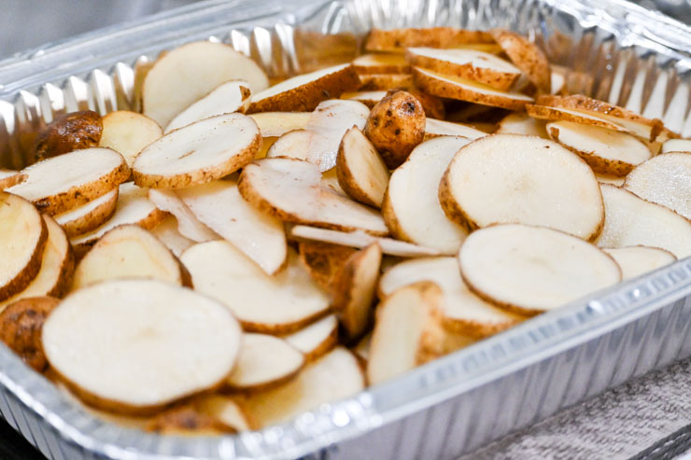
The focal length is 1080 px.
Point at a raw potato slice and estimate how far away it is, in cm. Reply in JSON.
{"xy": [139, 343], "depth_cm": 36.2}
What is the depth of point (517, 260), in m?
0.401
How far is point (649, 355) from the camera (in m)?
0.434
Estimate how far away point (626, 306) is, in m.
0.385
